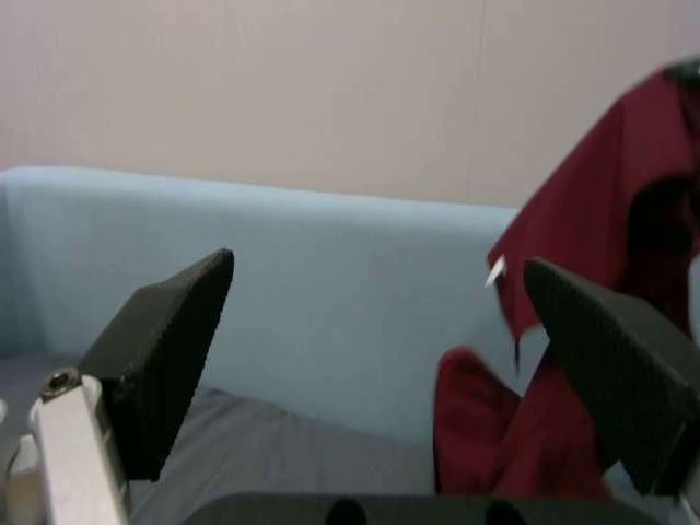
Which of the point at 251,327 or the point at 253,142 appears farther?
the point at 253,142

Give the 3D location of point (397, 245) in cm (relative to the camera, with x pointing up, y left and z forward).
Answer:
(1.8, -6.0, 40.9)

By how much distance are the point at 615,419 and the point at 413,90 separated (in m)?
0.759

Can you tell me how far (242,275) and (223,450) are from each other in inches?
6.85

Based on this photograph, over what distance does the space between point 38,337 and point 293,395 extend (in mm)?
445

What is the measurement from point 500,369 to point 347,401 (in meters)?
0.188

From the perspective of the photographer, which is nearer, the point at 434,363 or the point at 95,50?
the point at 434,363

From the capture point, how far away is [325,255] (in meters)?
0.430

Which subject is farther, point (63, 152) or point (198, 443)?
point (63, 152)

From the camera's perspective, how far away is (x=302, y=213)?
0.437m

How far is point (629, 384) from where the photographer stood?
0.268ft

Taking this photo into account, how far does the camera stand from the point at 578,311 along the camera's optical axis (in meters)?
0.098

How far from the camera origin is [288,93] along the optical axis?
0.822 metres

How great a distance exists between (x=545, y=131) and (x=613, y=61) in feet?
0.492

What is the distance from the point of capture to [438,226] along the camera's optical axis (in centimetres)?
39.9

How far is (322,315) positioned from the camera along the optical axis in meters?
0.439

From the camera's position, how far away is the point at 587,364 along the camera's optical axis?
0.310 feet

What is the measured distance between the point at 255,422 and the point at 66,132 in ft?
2.886

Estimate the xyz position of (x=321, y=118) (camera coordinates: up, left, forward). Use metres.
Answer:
(0.257, 0.057, 0.822)

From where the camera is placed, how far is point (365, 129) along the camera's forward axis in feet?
2.646

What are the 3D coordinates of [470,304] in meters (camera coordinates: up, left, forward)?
(-0.032, -0.140, 0.397)
